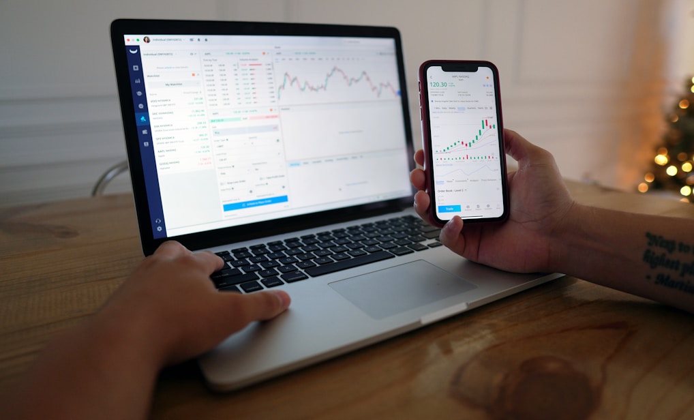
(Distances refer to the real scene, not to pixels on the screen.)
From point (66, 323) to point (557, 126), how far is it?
206cm

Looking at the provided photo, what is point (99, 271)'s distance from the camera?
1.89ft

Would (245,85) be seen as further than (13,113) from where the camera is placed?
No

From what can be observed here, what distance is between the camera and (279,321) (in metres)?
0.42

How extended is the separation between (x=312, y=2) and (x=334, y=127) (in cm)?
73

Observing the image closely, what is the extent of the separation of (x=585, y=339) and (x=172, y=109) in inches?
22.7

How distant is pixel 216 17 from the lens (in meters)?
1.16

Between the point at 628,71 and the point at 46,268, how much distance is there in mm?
2623

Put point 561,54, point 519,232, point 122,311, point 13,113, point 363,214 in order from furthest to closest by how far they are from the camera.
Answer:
1. point 561,54
2. point 13,113
3. point 363,214
4. point 519,232
5. point 122,311

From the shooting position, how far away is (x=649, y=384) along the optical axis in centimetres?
35

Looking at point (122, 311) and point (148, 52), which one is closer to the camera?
point (122, 311)

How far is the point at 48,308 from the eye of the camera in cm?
47

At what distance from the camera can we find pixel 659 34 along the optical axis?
2342 mm

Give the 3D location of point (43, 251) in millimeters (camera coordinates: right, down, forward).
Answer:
(-449, 61, 641)

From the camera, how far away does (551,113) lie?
1.95 metres

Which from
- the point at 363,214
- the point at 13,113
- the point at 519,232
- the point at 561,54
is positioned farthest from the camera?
the point at 561,54

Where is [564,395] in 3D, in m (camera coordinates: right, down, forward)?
(0.17, 0.14, 0.33)

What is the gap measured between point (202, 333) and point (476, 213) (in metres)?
0.39

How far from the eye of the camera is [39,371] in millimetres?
297

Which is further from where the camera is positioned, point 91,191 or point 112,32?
point 91,191

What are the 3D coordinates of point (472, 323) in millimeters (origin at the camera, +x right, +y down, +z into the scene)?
(129, 116, 442)

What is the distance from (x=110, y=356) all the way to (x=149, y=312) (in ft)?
0.14

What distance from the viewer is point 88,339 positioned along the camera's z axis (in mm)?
314
